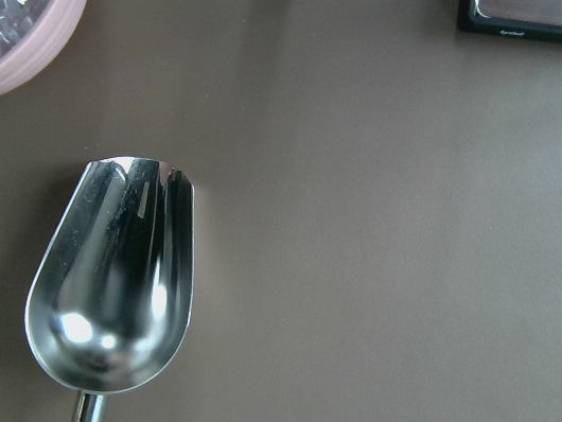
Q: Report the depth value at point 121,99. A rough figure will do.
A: 33 cm.
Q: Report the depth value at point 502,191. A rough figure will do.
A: 35 cm.
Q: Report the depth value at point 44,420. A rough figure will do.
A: 33 cm.
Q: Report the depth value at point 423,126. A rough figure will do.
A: 35 cm.
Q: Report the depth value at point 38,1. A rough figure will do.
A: 27 cm.
